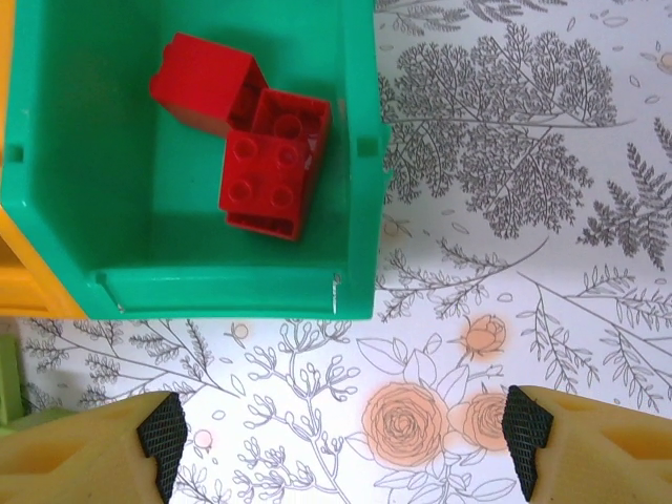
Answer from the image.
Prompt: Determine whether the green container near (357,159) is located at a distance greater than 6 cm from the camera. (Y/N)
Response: Y

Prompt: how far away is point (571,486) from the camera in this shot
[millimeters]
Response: Depth: 69 mm.

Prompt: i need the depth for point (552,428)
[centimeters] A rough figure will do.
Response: That's 7 cm.

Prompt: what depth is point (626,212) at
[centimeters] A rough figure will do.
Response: I'd estimate 19 cm.

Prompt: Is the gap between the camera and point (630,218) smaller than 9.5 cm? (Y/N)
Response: N

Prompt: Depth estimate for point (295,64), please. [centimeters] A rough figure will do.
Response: 21 cm.

